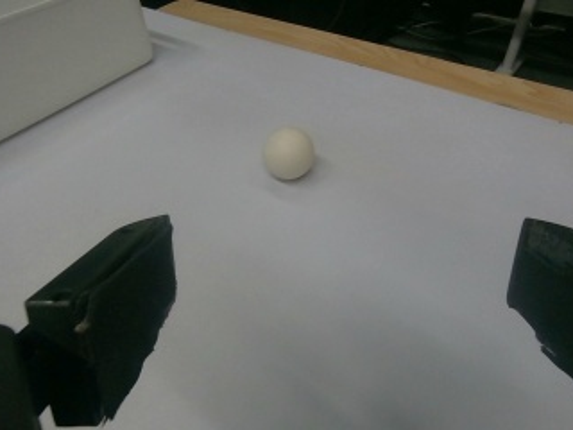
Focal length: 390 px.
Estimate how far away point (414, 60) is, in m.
0.47
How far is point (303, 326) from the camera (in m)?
0.23
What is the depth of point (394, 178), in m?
0.31
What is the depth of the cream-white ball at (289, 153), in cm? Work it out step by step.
Actual size: about 3.9 cm
Endpoints: (289, 128), (289, 180)
Apparent size = 180 - 128 = 52 px
Depth = focal length * actual size / apparent size = 390 * 3.9 / 52 = 29.2 cm
